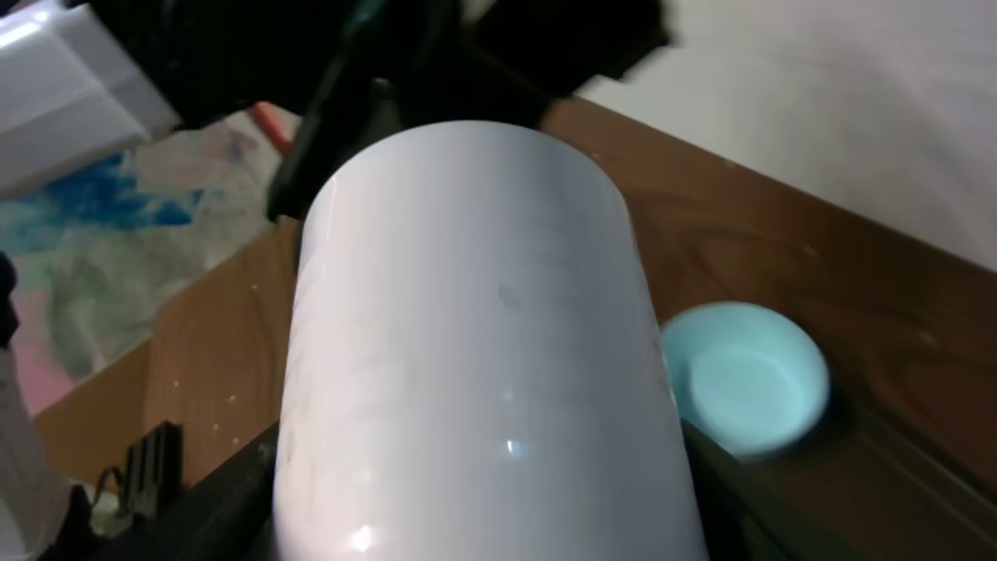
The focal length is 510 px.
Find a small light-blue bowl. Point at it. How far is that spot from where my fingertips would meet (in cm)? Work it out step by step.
Where the fingertips would meet: at (492, 463), depth ≈ 9.5 cm
Small light-blue bowl: at (745, 365), depth ≈ 40.3 cm
Forward = object depth - fingertip depth = 40.3 - 9.5 = 30.8 cm
Right of the fingertips ≈ 20.2 cm
Down from the fingertips ≈ 3.5 cm
Straight-line distance = sqrt(forward^2 + right^2 + down^2) = sqrt(30.8^2 + 20.2^2 + 3.5^2) = 37.0 cm
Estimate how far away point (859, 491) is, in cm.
32.3
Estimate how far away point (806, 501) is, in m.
0.33
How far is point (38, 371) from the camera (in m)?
0.95
